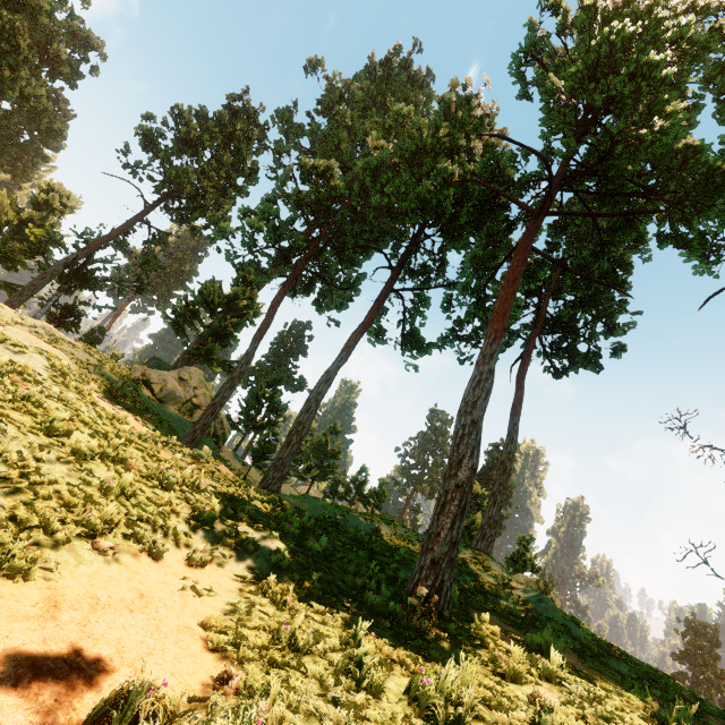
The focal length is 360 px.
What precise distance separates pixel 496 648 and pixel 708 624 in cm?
6724

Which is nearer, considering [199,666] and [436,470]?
[199,666]

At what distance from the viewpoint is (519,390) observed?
2166cm

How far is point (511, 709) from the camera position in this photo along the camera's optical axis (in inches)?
189

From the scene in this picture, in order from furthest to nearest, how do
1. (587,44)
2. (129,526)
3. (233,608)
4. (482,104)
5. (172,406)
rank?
(482,104) → (172,406) → (587,44) → (129,526) → (233,608)

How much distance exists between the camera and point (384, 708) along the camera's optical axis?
4039 mm

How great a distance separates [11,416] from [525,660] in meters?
10.3

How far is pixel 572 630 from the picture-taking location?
35.0ft

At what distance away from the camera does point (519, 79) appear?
14938 mm

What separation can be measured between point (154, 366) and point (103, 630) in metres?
32.4

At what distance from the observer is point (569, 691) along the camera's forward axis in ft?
18.7

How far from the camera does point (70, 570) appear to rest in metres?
4.73

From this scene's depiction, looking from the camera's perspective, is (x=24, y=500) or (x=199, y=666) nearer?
(x=199, y=666)

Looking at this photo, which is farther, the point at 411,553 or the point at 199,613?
the point at 411,553

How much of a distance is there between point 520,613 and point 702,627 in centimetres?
6210

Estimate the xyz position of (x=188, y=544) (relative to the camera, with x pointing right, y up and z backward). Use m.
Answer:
(-3.51, -3.67, -7.31)

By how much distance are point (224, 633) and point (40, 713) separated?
2489 mm

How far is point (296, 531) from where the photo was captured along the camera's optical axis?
33.6ft

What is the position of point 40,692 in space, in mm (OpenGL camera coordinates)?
(-2596, -2660, -2920)

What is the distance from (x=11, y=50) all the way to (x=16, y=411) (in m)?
52.0

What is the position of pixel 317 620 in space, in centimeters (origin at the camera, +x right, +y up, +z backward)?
(-75, -432, -608)

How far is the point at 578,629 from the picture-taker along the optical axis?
35.1 ft

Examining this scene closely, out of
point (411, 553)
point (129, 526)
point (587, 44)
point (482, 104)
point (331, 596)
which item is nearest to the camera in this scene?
point (129, 526)
